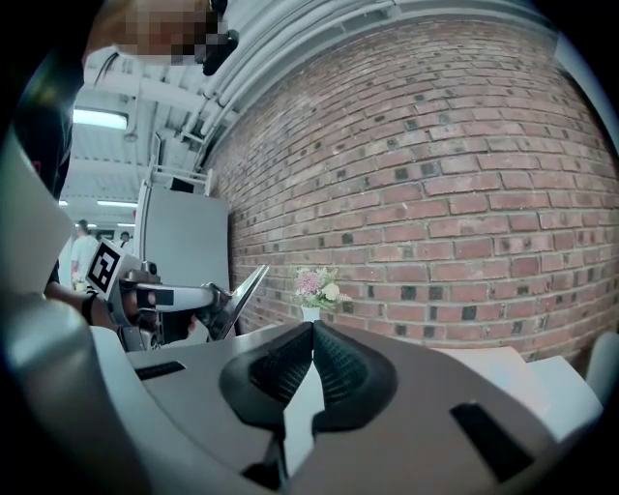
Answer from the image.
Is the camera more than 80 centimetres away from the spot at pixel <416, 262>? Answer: No.
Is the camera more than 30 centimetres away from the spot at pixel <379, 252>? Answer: Yes.
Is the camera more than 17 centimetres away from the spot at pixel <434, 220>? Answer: Yes.
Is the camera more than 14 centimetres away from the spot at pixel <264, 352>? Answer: No.
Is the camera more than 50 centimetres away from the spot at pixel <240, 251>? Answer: Yes.
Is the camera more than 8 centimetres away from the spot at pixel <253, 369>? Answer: No.
